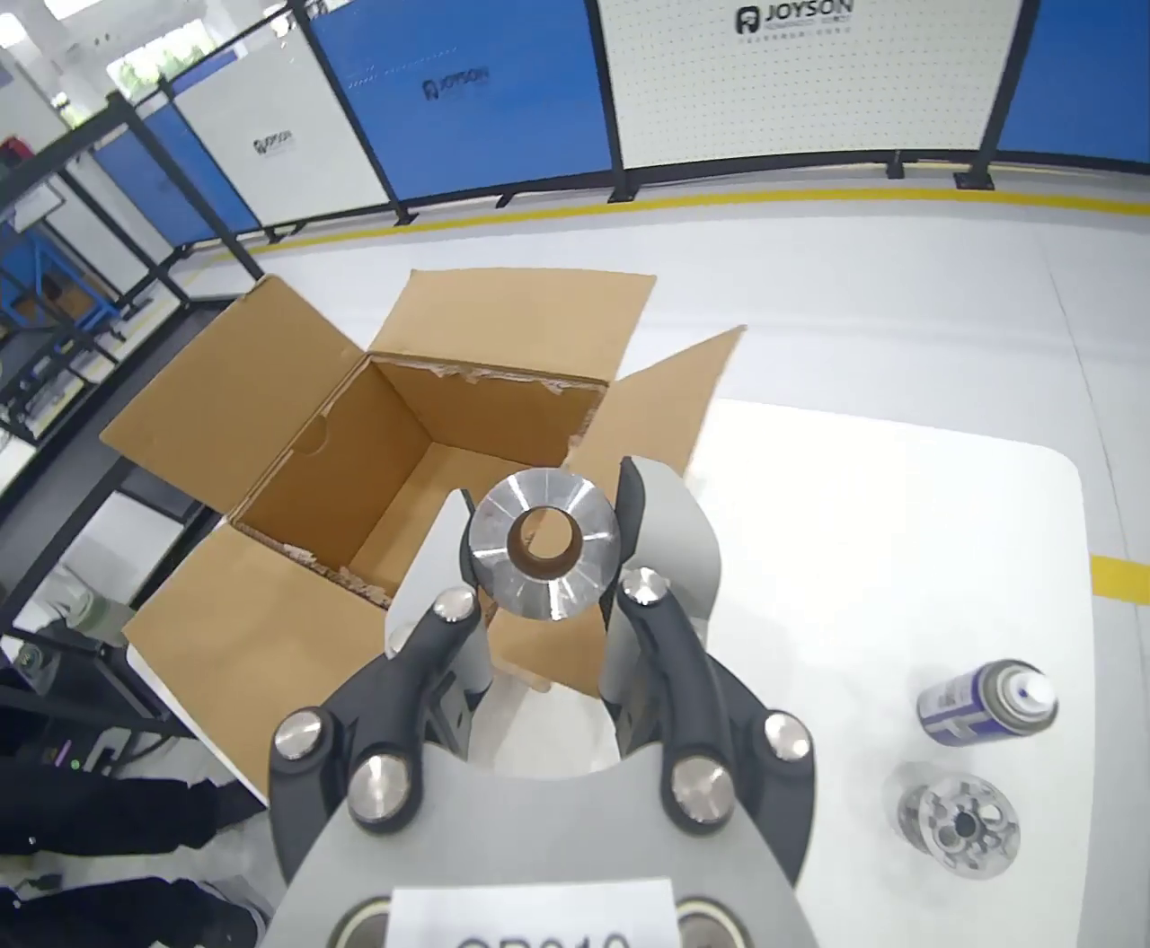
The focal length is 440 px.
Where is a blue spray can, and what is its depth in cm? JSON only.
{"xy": [982, 699], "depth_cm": 24.4}
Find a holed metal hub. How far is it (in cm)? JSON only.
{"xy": [963, 811], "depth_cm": 24.2}
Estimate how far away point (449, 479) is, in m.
0.561
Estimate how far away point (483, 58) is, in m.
1.911
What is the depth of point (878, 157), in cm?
171.3
